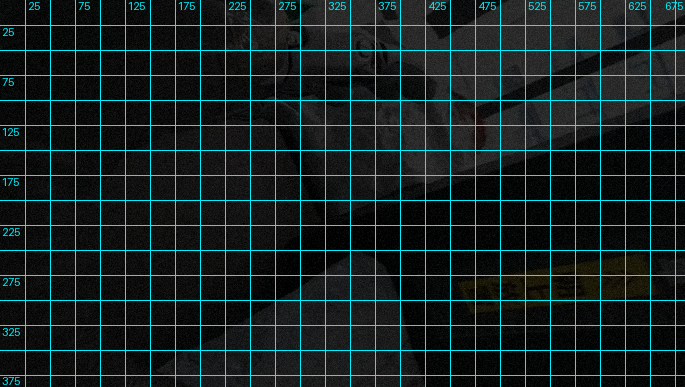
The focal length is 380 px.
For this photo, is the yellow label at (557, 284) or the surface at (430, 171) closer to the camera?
The yellow label at (557, 284)
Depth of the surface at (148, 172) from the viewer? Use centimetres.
23.8 cm
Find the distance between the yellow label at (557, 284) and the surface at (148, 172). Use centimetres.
25.0 cm
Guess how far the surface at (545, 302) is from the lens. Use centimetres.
21.9 cm
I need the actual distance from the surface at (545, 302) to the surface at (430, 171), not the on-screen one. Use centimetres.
22.0 cm
